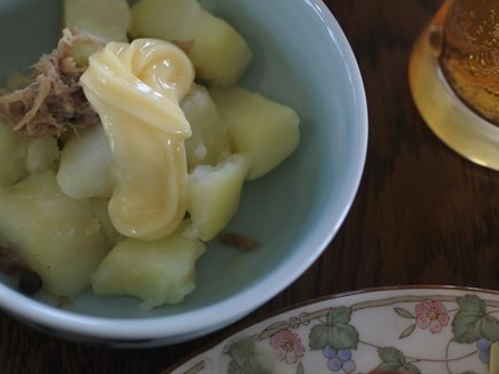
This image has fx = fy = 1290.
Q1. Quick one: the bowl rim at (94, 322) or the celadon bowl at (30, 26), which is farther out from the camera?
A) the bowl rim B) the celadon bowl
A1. B

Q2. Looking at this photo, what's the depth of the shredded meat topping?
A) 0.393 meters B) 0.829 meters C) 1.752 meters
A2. A

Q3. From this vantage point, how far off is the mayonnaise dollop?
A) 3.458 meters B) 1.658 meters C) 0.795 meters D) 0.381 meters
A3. D

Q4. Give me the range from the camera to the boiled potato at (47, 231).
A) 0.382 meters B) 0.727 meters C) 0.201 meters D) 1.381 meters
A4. A

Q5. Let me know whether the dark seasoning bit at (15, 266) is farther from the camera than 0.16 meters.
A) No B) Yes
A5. B

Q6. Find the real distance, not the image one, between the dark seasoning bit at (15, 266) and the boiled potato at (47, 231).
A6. 0.017 meters

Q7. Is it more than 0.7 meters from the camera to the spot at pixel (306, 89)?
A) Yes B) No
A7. B

